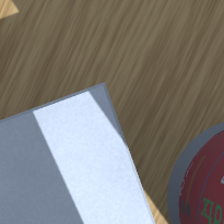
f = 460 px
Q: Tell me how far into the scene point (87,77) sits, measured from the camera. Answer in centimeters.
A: 15.6
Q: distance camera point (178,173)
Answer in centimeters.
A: 15.0
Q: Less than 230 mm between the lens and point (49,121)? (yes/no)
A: yes
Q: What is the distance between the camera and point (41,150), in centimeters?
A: 11.6
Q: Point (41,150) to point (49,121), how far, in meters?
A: 0.008
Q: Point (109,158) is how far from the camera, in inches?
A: 4.7
